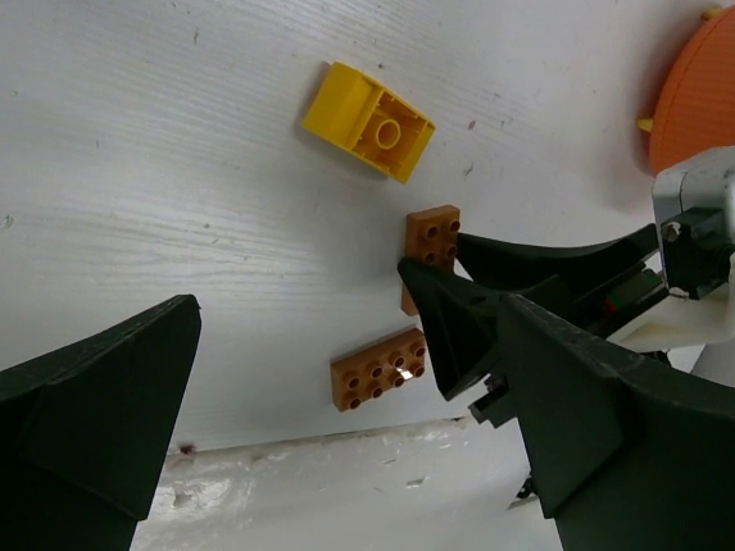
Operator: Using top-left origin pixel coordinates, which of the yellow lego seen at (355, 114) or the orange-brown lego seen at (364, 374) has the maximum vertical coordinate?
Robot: the orange-brown lego
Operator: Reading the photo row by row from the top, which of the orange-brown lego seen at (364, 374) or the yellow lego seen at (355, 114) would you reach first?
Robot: the yellow lego
